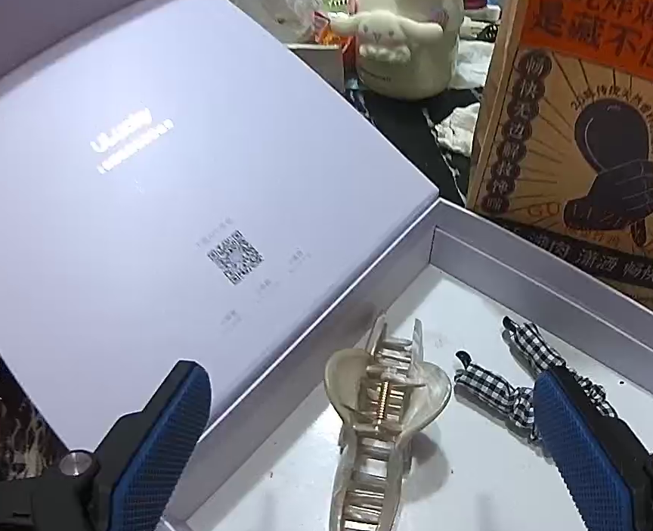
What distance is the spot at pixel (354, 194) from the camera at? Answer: around 0.233 meters
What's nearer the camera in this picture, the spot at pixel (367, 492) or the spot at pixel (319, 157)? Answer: the spot at pixel (367, 492)
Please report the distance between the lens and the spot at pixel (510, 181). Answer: around 0.226 meters
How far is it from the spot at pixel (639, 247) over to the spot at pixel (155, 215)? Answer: around 0.255 meters
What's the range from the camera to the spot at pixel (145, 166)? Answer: around 0.208 meters
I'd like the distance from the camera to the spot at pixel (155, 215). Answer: around 0.201 meters
